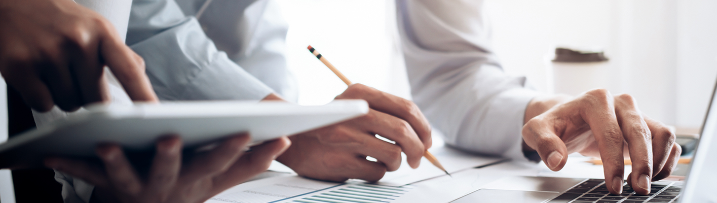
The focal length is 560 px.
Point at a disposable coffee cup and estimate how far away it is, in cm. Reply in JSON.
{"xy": [578, 70], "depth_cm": 88.9}
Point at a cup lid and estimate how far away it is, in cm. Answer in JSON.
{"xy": [578, 55], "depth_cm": 89.1}
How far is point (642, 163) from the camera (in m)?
0.415
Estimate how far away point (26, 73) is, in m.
0.347
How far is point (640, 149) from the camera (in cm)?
42.2
